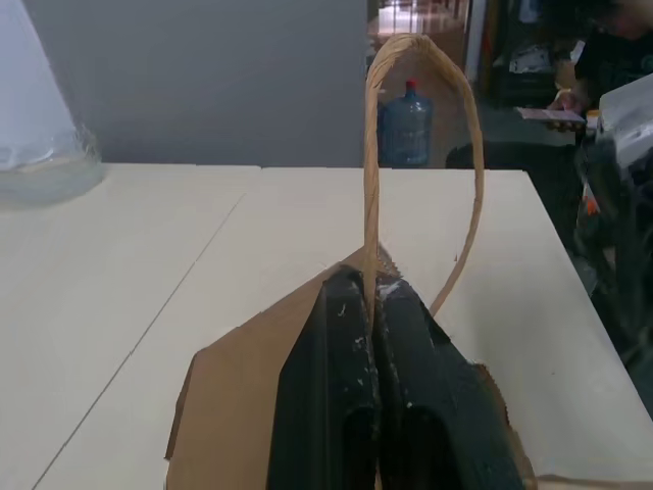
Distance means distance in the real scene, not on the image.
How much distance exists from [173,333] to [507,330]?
0.281m

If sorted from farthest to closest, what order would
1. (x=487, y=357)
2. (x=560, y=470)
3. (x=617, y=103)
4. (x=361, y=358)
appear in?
(x=487, y=357)
(x=560, y=470)
(x=617, y=103)
(x=361, y=358)

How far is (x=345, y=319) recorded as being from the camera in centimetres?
7.1

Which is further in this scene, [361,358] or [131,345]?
[131,345]

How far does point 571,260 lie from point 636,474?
213 mm

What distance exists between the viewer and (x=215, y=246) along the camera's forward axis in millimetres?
458

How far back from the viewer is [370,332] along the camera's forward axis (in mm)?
70

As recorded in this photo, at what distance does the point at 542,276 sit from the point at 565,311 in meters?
0.047

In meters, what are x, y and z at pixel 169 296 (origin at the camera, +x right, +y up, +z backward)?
(-0.152, -0.048, -0.391)

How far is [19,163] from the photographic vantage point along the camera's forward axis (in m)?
0.606

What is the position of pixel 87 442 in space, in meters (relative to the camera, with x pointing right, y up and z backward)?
(-0.163, -0.134, -0.271)

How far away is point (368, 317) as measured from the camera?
0.238 feet

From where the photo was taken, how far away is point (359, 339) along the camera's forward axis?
0.219 ft

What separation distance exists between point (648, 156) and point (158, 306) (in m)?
0.375

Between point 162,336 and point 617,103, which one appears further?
point 162,336

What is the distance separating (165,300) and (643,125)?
1.234 ft

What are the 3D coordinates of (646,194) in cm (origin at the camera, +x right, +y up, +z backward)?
(12.4, 2.0, -15.5)

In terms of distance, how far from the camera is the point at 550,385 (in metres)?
0.283

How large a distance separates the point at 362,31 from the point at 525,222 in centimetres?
37.3

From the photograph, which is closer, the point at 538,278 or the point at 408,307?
the point at 408,307

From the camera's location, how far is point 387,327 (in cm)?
6.8

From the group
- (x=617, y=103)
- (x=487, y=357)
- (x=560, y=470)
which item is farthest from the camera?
(x=487, y=357)

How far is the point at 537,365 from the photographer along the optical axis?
29.7 centimetres
